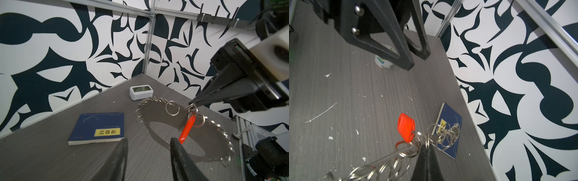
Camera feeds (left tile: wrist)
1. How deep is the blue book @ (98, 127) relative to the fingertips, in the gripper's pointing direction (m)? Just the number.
0.235
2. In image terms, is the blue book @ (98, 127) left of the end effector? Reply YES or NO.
YES
